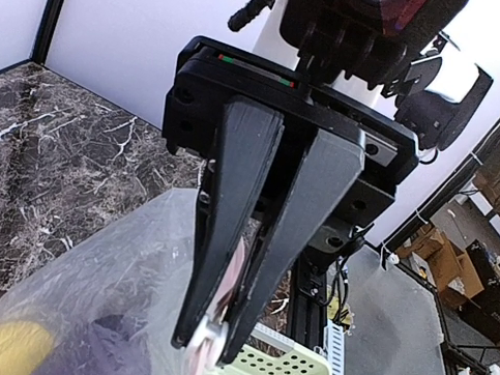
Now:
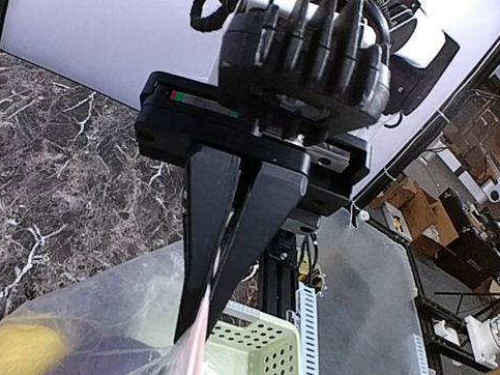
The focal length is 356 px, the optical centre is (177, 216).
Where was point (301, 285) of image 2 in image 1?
[330, 322]
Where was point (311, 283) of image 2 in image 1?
[339, 321]
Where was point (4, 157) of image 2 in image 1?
[43, 168]
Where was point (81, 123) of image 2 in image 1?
[121, 145]
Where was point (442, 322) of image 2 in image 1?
[467, 369]
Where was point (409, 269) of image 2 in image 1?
[436, 315]
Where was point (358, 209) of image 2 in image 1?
[388, 252]
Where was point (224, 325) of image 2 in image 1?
[256, 353]
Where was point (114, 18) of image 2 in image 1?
[159, 46]
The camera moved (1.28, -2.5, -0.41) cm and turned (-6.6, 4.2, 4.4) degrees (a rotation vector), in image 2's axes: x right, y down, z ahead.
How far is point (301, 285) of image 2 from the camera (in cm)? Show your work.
Same point in image 1: (330, 322)
Lens distortion: too large to triangulate
Depth ≈ 60.5 cm
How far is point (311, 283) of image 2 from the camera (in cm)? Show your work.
Same point in image 1: (339, 321)
Lens distortion: too large to triangulate
Depth ≈ 61.8 cm
